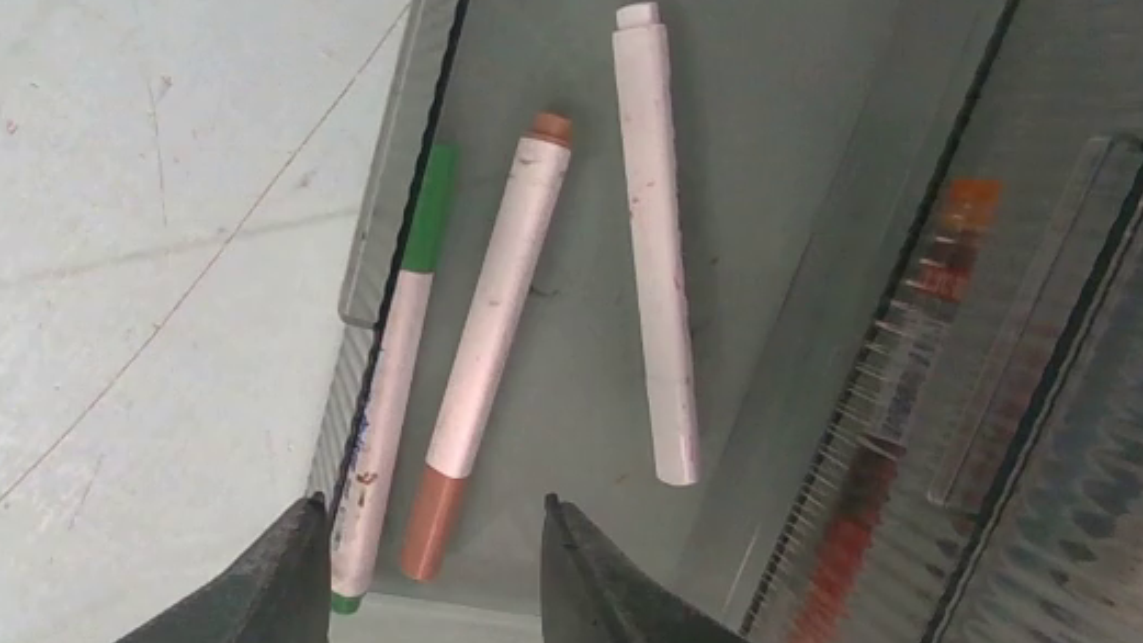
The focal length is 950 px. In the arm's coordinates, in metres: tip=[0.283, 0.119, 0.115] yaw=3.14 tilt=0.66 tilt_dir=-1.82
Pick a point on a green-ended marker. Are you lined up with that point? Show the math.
Green-ended marker: at (380, 424)
Where the gripper would land if lowered vertically: (367, 382)
Offset right in the picture ≈ 0.003 m
Offset up in the picture ≈ -0.011 m
Picture right, in the arm's axes = (cos(yaw), sin(yaw)) = (cos(3.14), sin(3.14)) = (-1.000, 0.002)
Picture up, in the arm's axes = (-sin(yaw), cos(yaw)) = (-0.002, -1.000)
Move = offset right · picture right + offset up · picture up = 0.003 · (-1.000, 0.002) + (-0.011) · (-0.002, -1.000) = (-0.003, 0.011) m
Goal = tip + move = (0.283, 0.119) + (-0.003, 0.011) = (0.280, 0.130) m
Length of the move = √((-0.003)² + 0.011²) = 0.011 m
Lined up (within 0.02 m)? 0.011 < 0.02, so yes
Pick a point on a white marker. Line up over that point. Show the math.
White marker: at (639, 40)
Where the gripper would land if lowered vertically: (367, 382)
Offset right in the picture ≈ 0.065 m
Offset up in the picture ≈ 0.081 m
Picture right, in the arm's axes = (cos(yaw), sin(yaw)) = (cos(3.14), sin(3.14)) = (-1.000, 0.002)
Picture up, in the arm's axes = (-sin(yaw), cos(yaw)) = (-0.002, -1.000)
Move = offset right · picture right + offset up · picture up = 0.065 · (-1.000, 0.002) + 0.081 · (-0.002, -1.000) = (-0.065, -0.081) m
Goal = tip + move = (0.283, 0.119) + (-0.065, -0.081) = (0.218, 0.038) m
Length of the move = √((-0.065)² + (-0.081)²) = 0.104 m
Lined up to begin with (within 0.02 m)? 0.104 ≥ 0.02, so no
